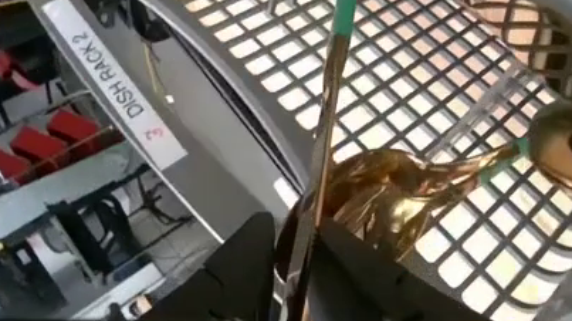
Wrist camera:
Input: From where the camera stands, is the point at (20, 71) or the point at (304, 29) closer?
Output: the point at (304, 29)
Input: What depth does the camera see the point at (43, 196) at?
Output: 402 centimeters
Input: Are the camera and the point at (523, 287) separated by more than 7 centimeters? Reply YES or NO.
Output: YES
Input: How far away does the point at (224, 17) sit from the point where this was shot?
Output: 22 centimeters
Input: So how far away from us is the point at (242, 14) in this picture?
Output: 22 centimeters
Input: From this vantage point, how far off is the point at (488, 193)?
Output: 19 centimeters
